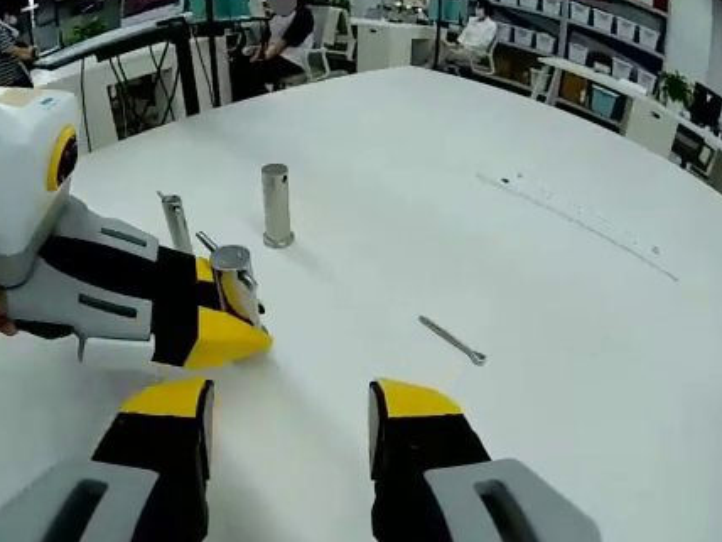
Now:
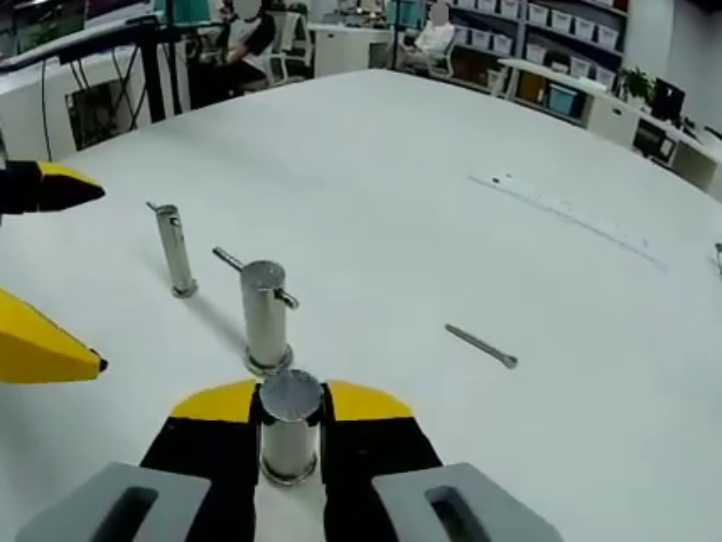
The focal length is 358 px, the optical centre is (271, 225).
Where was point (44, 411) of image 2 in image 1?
[58, 364]
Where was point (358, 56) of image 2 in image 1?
[400, 52]
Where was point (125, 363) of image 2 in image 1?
hidden
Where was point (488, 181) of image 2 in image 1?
[497, 181]
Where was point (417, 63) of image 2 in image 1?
[459, 60]
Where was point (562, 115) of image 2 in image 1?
[602, 117]
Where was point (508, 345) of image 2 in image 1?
[479, 342]
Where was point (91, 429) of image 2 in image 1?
[94, 380]
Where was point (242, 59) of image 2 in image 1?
[280, 54]
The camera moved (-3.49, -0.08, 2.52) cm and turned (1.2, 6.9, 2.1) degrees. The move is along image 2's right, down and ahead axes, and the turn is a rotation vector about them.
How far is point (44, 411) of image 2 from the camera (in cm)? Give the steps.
Match in image 1: (58, 364)
Lens distortion: too large to triangulate
Estimated depth ≈ 14.8 cm
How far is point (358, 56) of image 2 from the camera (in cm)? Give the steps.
Match in image 1: (400, 52)
Lens distortion: too large to triangulate
Estimated depth ≈ 312.8 cm
